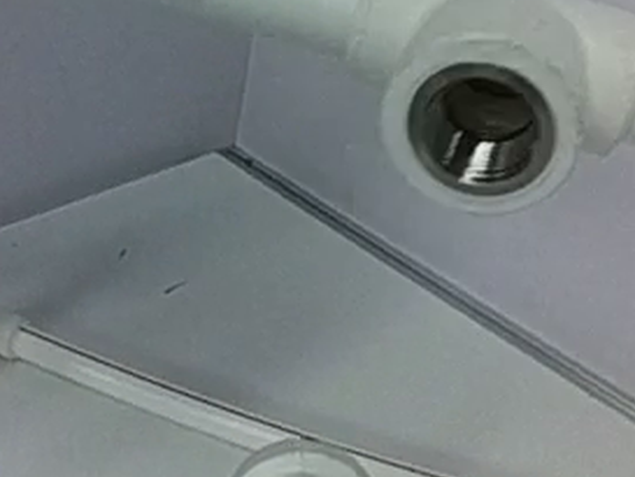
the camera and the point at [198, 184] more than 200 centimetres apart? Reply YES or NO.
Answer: NO
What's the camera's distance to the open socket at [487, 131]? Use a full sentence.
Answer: Looking through the camera, the open socket at [487, 131] is about 15.4 centimetres away.
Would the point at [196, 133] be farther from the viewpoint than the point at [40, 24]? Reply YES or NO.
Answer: YES
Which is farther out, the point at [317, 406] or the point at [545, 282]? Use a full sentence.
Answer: Between the point at [545, 282] and the point at [317, 406], the one that lies farther from the camera is the point at [545, 282].
